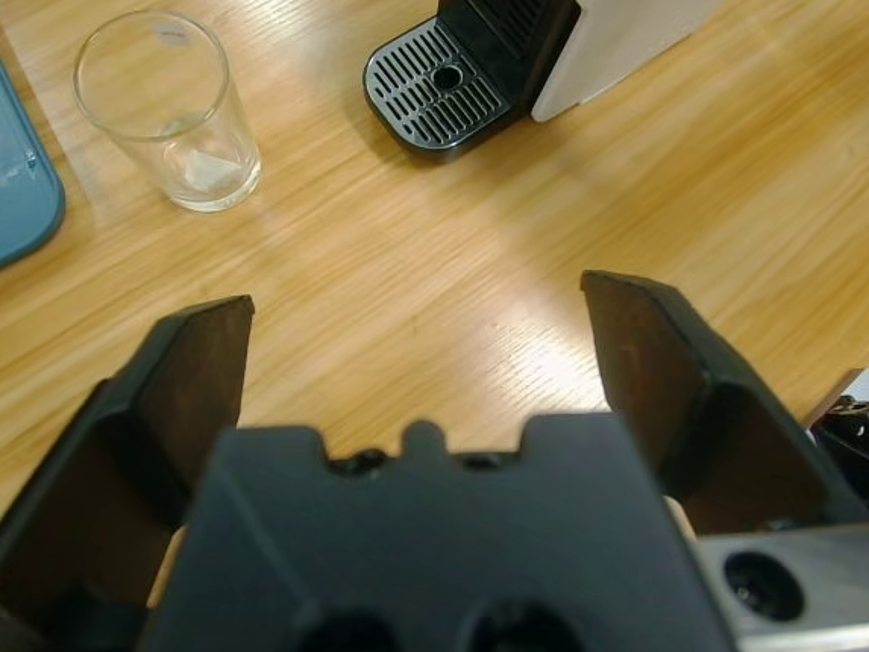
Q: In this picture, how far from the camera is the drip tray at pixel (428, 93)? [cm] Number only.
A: 29.1
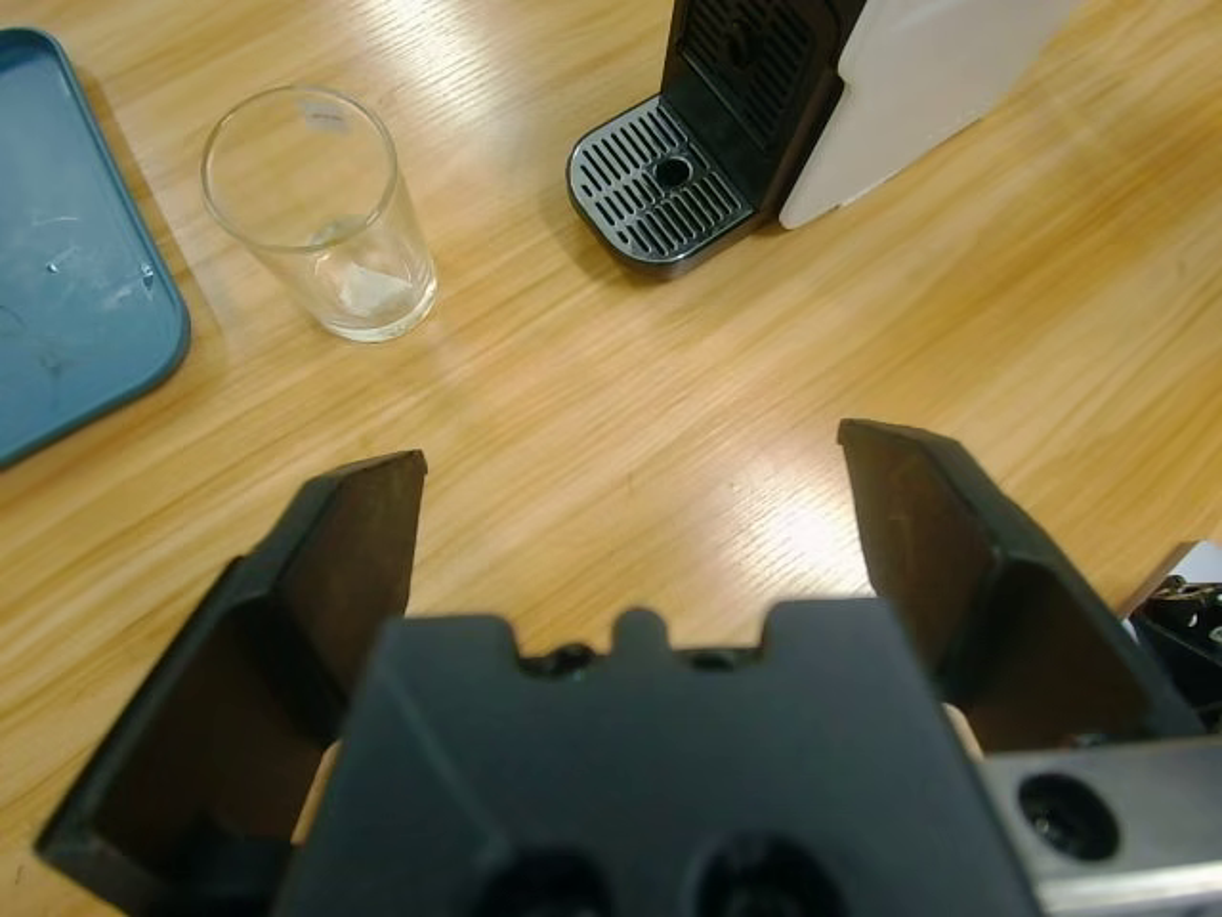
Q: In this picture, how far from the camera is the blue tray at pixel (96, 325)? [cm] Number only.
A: 27.0
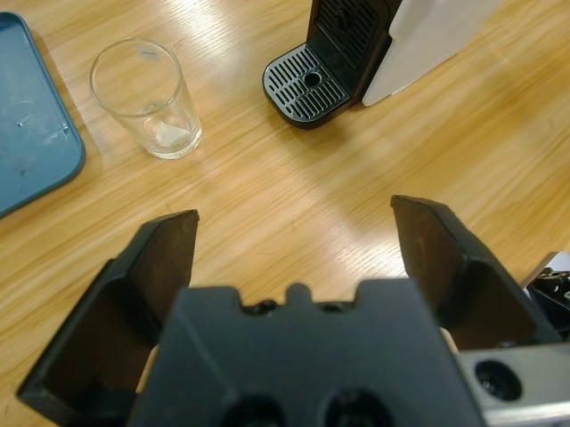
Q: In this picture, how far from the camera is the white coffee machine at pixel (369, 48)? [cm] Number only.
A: 23.3
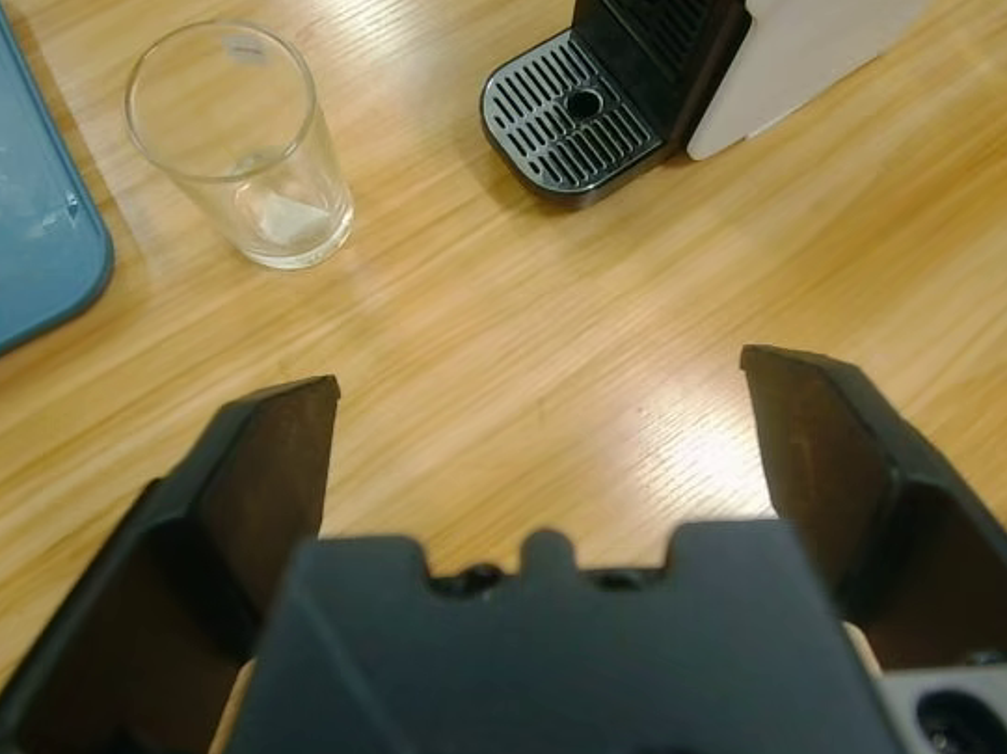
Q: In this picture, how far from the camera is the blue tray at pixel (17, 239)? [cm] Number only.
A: 27.2
